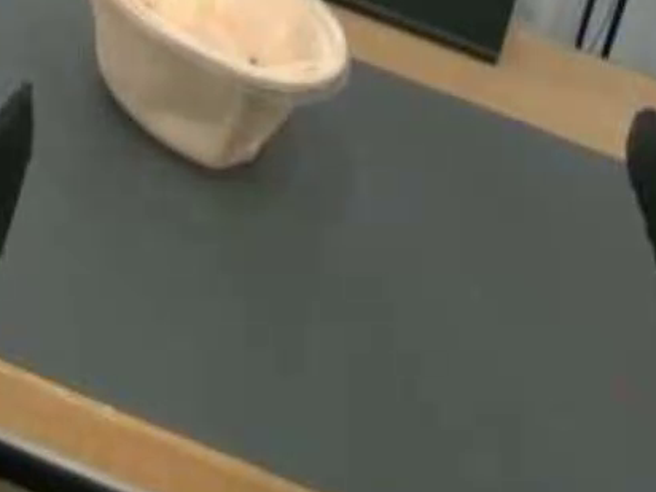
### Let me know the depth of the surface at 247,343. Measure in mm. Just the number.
340

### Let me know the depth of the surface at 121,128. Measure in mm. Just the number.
435

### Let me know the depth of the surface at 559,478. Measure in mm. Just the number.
340

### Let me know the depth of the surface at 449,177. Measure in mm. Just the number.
516

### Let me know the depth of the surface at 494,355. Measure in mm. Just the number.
389

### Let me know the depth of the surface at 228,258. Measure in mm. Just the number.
378

